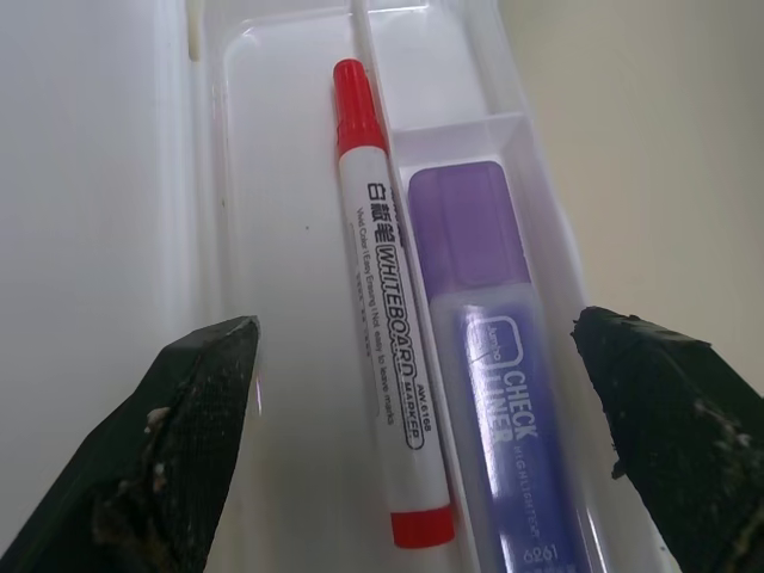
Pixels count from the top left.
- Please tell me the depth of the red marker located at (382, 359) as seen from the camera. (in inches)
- 4.2 inches
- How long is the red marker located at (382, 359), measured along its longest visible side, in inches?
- 4.8 inches
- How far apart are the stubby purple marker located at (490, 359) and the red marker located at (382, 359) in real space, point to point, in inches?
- 0.9 inches
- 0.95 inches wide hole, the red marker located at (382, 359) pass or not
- yes
